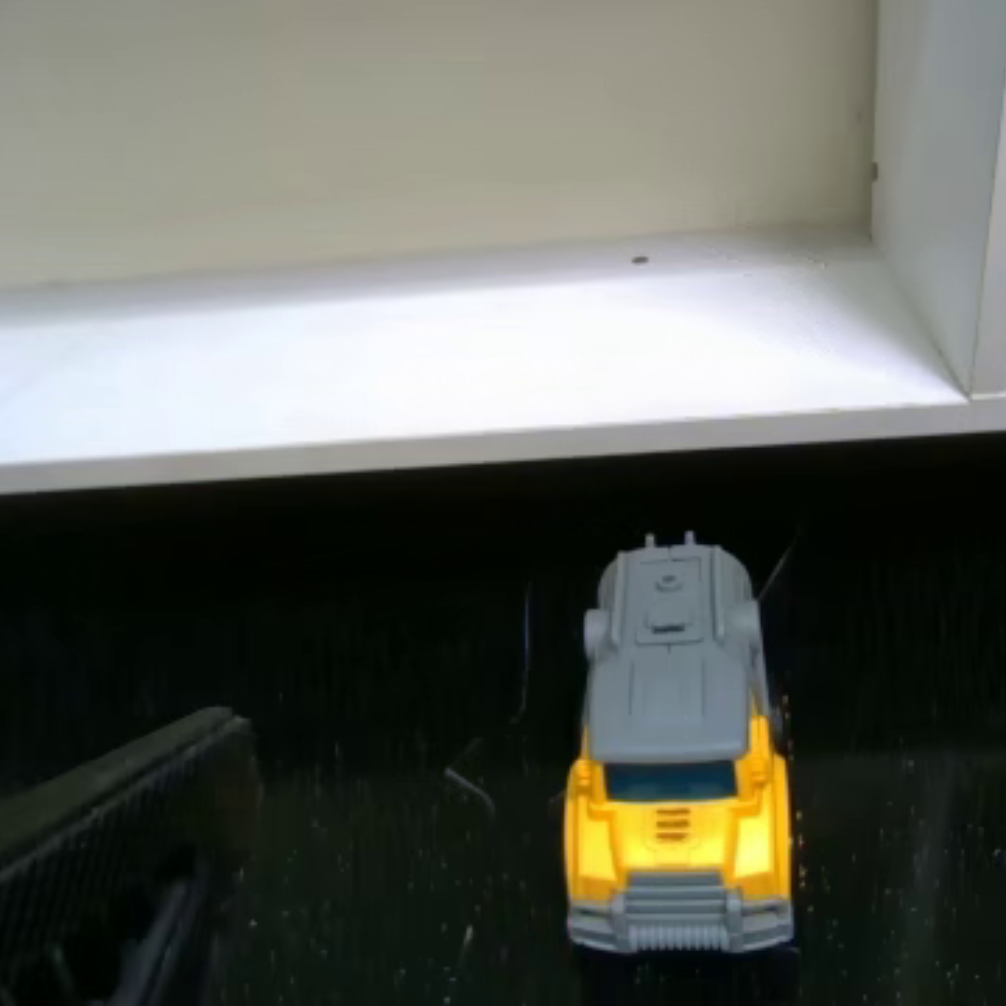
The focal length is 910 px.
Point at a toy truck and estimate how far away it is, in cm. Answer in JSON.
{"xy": [677, 814], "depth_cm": 22.1}
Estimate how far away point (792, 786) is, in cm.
28.5
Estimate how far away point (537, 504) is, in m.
0.439
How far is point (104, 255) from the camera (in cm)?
47.1
